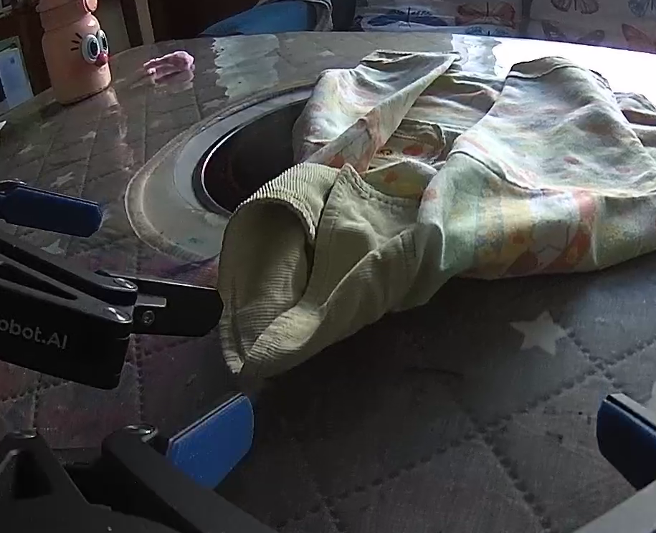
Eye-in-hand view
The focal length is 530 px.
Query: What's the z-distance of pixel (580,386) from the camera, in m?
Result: 0.18 m.
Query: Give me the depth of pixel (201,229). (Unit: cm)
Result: 31 cm.
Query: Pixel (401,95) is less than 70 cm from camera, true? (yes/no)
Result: Yes.
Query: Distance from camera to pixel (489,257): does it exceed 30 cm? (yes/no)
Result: No.
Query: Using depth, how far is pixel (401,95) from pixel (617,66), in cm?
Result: 31 cm.
